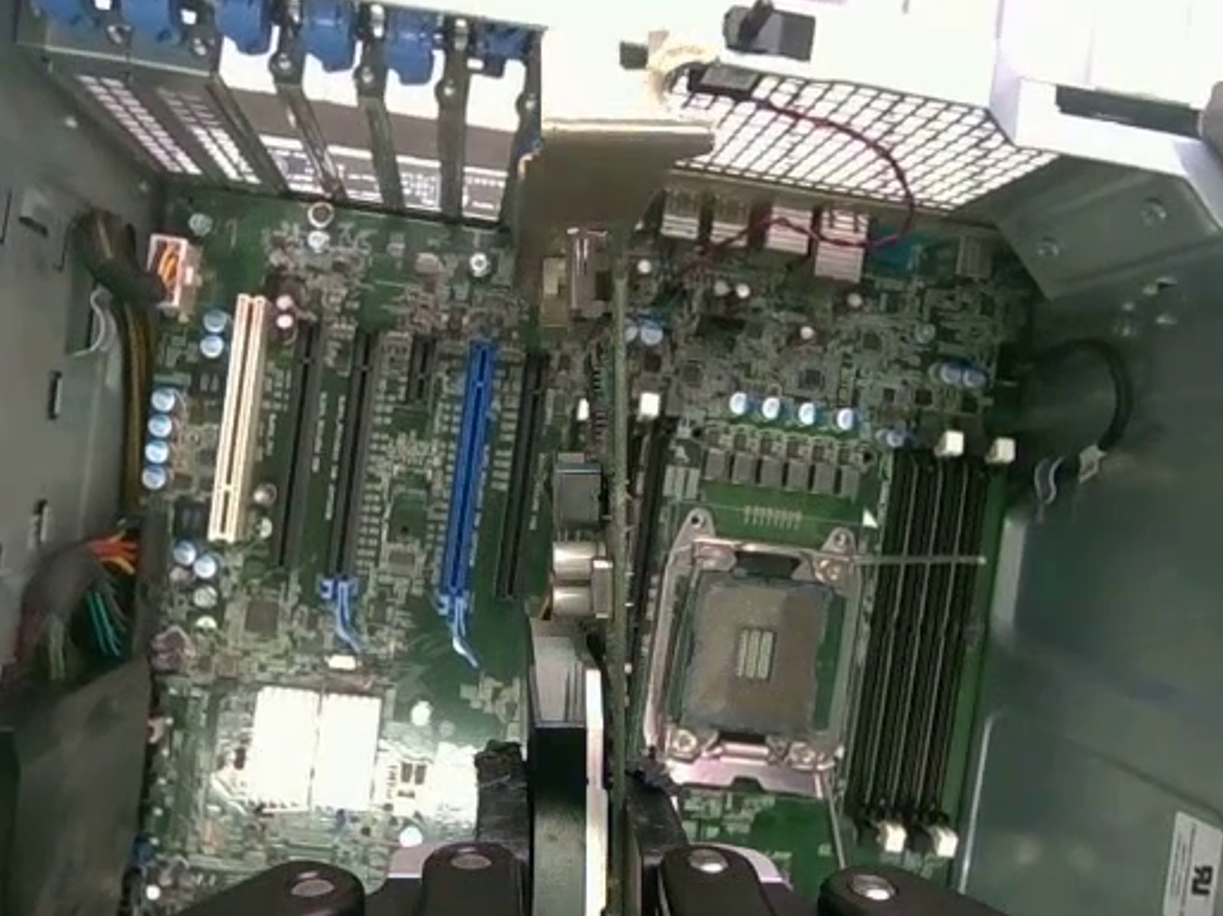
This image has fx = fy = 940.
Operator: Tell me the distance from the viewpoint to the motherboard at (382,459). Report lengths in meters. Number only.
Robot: 0.341
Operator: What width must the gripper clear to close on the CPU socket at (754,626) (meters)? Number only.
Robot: 0.077
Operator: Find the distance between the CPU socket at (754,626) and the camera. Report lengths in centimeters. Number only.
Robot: 35.3
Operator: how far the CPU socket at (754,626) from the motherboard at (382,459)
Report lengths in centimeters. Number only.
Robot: 15.2
